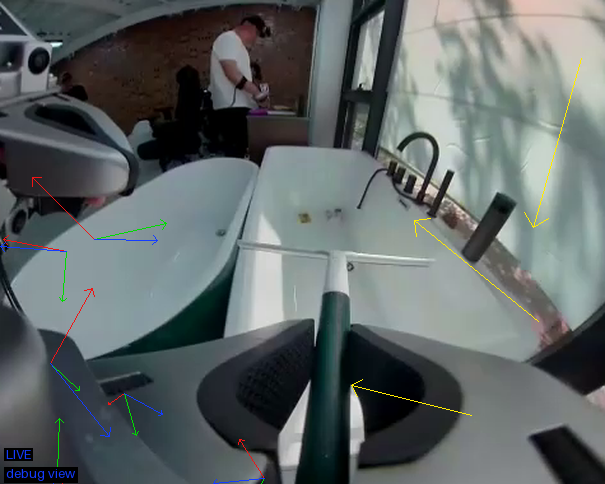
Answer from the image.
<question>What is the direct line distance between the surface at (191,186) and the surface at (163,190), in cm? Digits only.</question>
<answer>14.7</answer>
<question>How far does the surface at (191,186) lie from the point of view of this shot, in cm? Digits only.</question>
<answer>97.0</answer>
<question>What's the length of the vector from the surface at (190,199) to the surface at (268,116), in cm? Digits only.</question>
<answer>89.1</answer>
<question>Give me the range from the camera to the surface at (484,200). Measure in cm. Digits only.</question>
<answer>53.8</answer>
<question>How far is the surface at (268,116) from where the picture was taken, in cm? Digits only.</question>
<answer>134.1</answer>
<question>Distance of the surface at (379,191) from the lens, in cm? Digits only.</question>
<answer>97.8</answer>
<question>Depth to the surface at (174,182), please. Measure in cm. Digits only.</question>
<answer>92.0</answer>
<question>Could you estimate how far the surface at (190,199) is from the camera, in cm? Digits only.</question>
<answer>97.4</answer>
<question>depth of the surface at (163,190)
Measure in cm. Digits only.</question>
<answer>88.3</answer>
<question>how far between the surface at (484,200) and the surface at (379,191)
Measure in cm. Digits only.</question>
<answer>53.5</answer>
